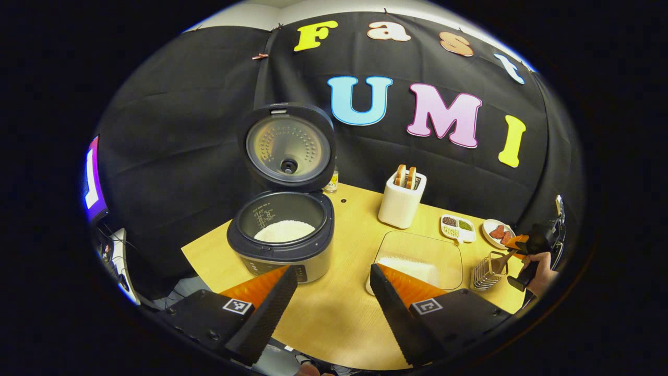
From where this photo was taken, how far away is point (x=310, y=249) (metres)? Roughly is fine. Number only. 0.27
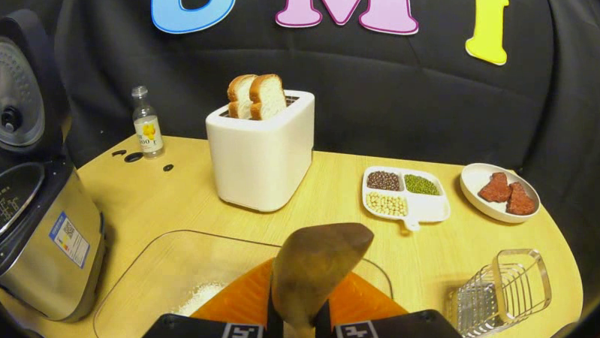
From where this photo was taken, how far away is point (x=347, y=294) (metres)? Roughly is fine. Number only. 0.10
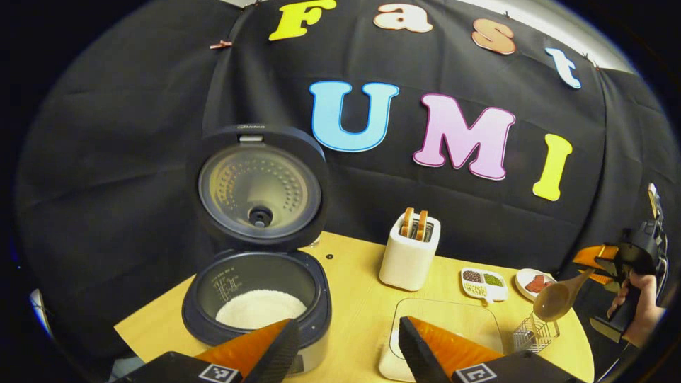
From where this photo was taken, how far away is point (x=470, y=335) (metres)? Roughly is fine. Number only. 0.31
